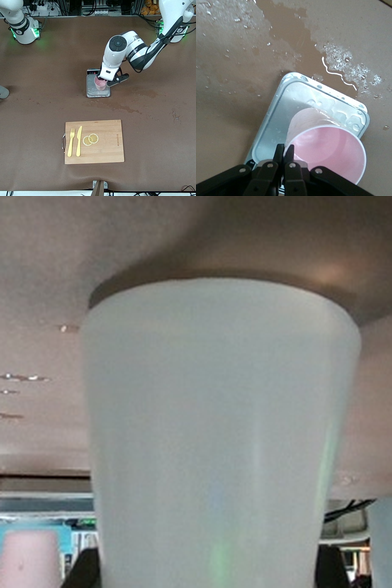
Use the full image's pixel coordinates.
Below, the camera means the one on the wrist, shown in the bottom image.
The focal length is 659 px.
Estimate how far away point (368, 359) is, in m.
0.210
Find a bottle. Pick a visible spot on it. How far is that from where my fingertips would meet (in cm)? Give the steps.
Where the fingertips would meet: pixel (212, 575), depth ≈ 16.4 cm
Bottle: pixel (216, 502), depth ≈ 13.0 cm
Ahead = object depth - fingertip depth = 13.0 - 16.4 = -3.4 cm
Right of the fingertips ≈ 0.3 cm
Down from the fingertips ≈ -2.7 cm
Straight-line distance = √(ahead² + right² + down²) = √((-3.4)² + 0.3² + (-2.7)²) = 4.4 cm
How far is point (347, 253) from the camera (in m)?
0.128
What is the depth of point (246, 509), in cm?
13.1
